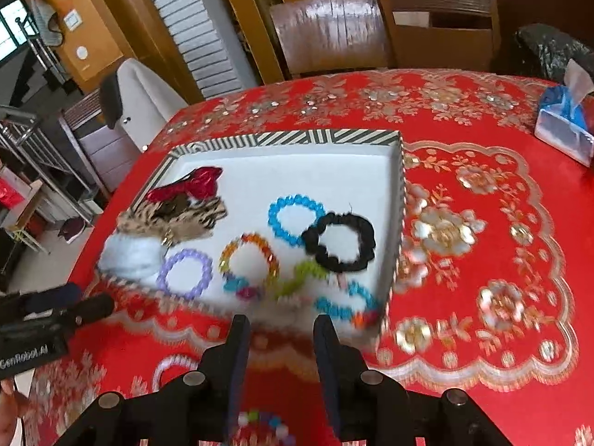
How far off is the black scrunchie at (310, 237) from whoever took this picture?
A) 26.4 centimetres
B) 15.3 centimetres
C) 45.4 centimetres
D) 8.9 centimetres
A) 26.4 centimetres

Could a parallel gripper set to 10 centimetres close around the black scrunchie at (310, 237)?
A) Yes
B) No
A) Yes

